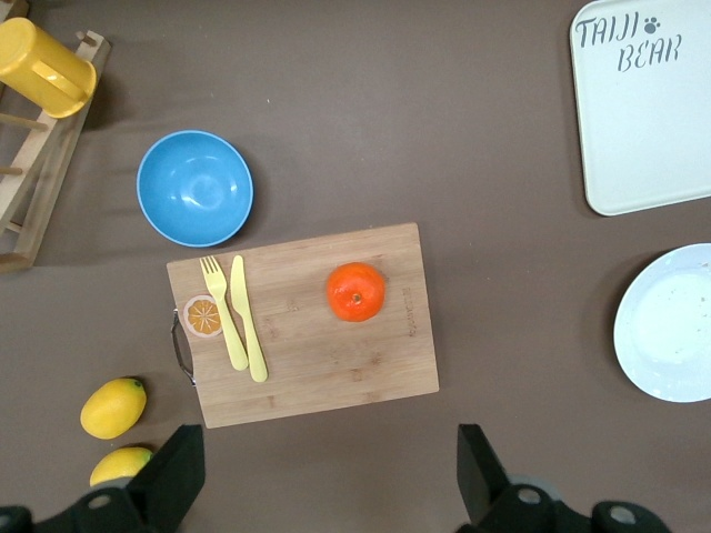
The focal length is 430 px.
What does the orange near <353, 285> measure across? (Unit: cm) The orange near <353, 285>: about 7 cm.
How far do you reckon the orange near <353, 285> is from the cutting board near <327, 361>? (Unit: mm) Estimated: 135 mm.
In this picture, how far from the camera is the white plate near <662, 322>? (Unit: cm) Around 60 cm.
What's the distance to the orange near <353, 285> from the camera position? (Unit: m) Its depth is about 0.51 m.
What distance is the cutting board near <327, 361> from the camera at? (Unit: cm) Roughly 58 cm.
